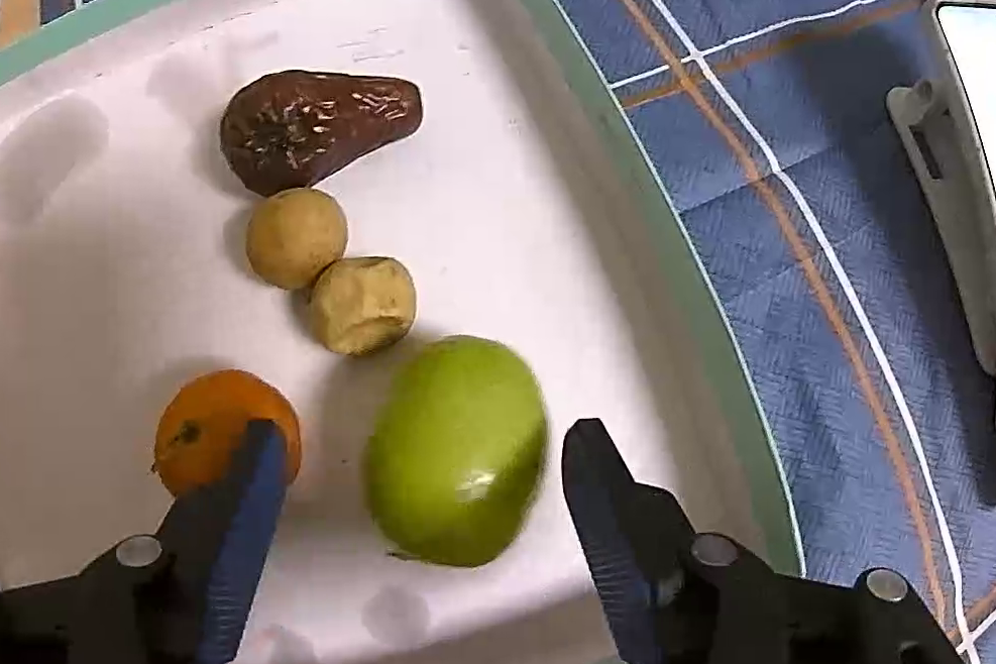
**Question:** Compute the depth of the orange seen at (201, 425) in camera coordinates. In millimeters, please. Tell me briefly.
**Answer:** Looks like 123 mm.

**Question:** How far would I have to move to get from the green fruit seen at (459, 438) to the orange seen at (201, 425) in a straight line? In millimeters, please. Tell me briefly.
**Answer:** Straight line: 55 mm.

**Question:** Do you know how wide the green fruit seen at (459, 438) is? In millimeters, please. Answer in a sentence.
**Answer:** I'd put it at 34 mm.

